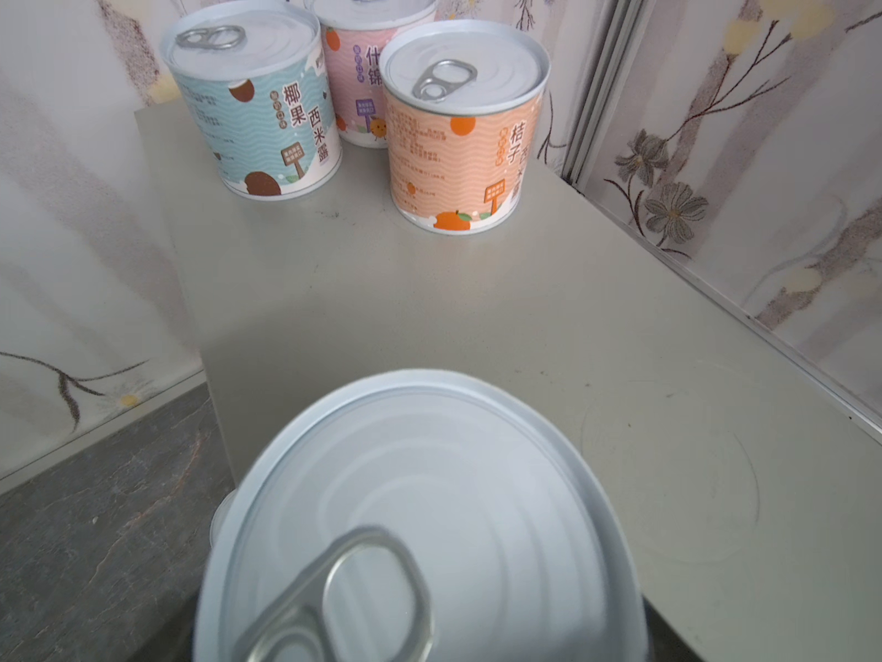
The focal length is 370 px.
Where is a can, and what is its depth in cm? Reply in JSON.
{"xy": [243, 53], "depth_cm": 17.2}
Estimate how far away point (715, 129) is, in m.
0.559
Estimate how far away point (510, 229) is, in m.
0.196
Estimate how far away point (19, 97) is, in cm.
29.4
